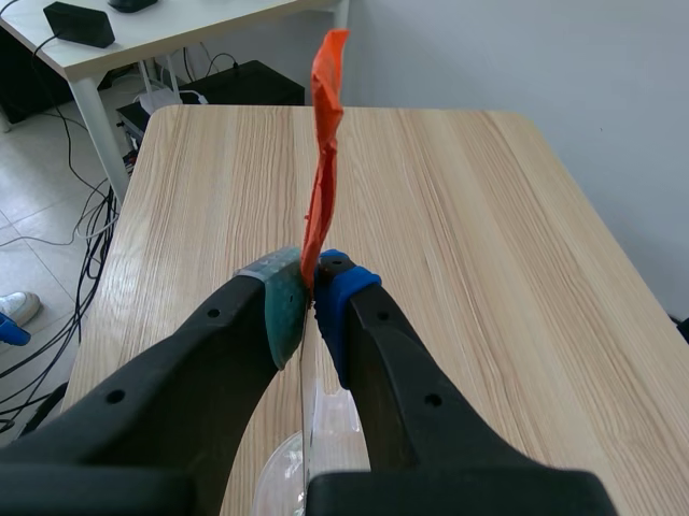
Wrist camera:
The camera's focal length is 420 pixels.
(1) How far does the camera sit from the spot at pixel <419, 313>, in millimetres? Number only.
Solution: 435
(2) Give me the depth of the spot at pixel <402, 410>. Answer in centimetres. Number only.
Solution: 6.3
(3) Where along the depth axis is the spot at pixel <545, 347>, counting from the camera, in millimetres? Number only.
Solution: 420
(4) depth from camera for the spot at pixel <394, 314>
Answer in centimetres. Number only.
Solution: 9.0
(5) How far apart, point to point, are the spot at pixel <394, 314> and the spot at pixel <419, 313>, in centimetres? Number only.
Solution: 35.3
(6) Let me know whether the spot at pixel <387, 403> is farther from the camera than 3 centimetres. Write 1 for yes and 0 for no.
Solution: 1
